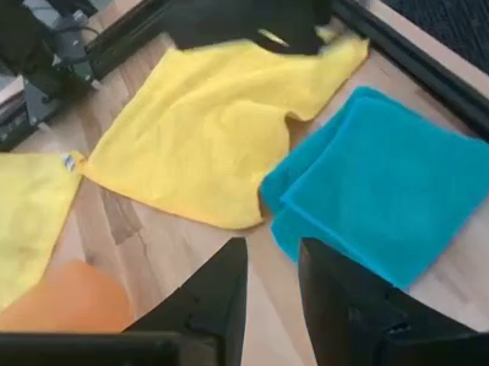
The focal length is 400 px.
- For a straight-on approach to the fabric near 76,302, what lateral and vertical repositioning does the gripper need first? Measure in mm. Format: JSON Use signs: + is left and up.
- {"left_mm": 170, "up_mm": -197}
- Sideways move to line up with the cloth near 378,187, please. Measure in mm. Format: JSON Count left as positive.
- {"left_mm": -110}
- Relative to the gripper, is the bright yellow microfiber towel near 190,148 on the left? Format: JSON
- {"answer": true}
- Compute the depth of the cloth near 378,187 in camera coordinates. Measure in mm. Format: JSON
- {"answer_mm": 334}
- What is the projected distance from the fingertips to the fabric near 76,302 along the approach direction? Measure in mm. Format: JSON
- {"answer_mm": 233}
